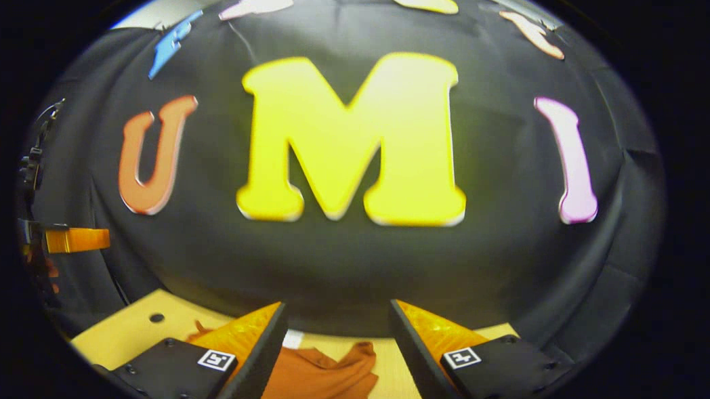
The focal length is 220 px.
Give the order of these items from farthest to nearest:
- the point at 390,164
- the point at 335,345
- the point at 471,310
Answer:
the point at 335,345 > the point at 471,310 > the point at 390,164

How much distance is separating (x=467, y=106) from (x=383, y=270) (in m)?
0.324

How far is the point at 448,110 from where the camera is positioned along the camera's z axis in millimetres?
280

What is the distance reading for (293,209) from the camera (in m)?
0.312

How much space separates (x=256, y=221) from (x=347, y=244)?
0.151 meters

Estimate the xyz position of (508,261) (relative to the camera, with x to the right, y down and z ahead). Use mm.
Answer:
(281, 120, 305)

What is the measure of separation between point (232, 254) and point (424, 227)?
12.89 inches

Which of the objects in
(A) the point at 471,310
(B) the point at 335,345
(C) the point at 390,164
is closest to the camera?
(C) the point at 390,164

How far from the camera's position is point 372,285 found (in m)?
0.324

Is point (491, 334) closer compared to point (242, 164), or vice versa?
point (242, 164)

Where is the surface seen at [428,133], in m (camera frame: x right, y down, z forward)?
(0.105, -0.106, 0.284)

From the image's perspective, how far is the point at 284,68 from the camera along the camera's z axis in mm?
296

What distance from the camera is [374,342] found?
1.320ft

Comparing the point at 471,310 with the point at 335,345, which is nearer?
the point at 471,310

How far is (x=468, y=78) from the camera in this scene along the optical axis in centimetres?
28.1

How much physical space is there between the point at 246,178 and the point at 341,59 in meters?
0.274

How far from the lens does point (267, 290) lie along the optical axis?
1.130 feet

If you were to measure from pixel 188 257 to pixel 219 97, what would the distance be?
38.0 cm

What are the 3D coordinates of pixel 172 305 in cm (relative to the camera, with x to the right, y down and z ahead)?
(-56.1, 36.5, 41.0)

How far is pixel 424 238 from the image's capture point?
30.1 cm

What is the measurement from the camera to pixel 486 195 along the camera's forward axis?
289 mm

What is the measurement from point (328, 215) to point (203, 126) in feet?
1.024
